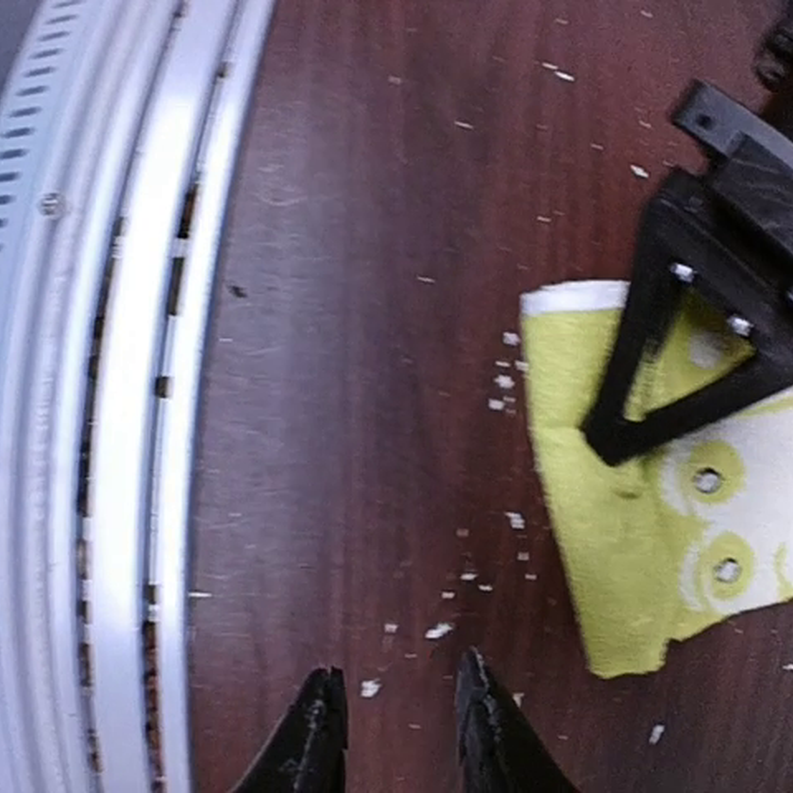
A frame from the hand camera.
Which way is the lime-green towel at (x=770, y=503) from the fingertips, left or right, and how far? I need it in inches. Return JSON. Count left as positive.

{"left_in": -5.3}

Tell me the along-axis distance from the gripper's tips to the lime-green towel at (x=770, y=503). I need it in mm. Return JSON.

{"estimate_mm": 78}

